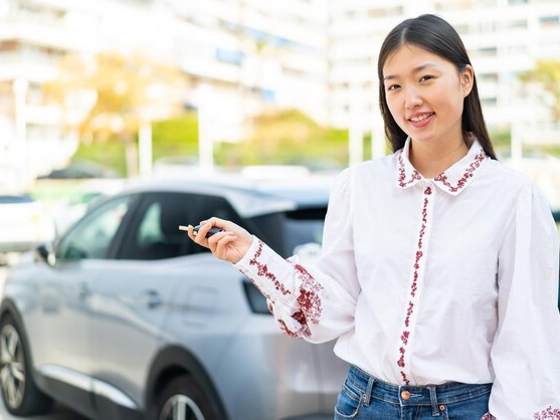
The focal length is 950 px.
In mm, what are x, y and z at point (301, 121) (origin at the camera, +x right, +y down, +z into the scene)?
(1595, -6719, 71359)

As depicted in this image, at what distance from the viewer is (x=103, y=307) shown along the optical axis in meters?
4.85

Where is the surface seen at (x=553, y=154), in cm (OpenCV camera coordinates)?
(1164, -237, 4006)

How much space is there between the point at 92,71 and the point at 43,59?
12544mm

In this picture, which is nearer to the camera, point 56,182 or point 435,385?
point 435,385

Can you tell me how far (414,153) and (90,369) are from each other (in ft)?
10.4

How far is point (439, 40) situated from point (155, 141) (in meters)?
61.3

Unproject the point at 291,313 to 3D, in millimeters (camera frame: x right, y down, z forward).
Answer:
(28, 260, 2361)

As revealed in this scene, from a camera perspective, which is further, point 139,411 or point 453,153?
point 139,411

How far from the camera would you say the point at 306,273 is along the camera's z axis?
7.71 ft

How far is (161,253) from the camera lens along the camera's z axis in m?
4.70

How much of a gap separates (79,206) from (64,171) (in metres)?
25.0

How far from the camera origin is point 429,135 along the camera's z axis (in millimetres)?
2204

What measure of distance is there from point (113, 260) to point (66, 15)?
64.4 m

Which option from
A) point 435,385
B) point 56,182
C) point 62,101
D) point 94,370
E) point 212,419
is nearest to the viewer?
point 435,385

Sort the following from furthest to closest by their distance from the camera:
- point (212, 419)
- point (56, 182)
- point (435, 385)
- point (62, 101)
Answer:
1. point (62, 101)
2. point (56, 182)
3. point (212, 419)
4. point (435, 385)

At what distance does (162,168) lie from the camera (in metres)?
49.0

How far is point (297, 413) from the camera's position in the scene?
3.59 m

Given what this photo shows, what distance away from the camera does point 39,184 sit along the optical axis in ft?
140

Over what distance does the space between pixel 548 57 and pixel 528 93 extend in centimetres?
242

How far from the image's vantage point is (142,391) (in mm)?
4471

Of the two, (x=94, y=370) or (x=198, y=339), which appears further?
(x=94, y=370)

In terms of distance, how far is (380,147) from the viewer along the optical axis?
5405cm
